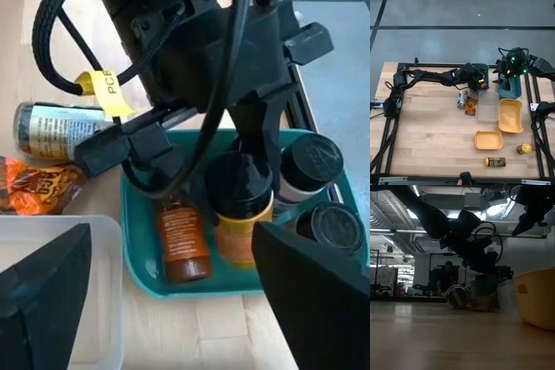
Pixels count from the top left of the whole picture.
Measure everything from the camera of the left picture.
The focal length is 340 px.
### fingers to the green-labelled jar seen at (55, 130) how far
0.247 metres

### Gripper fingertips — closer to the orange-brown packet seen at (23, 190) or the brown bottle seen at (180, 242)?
the brown bottle

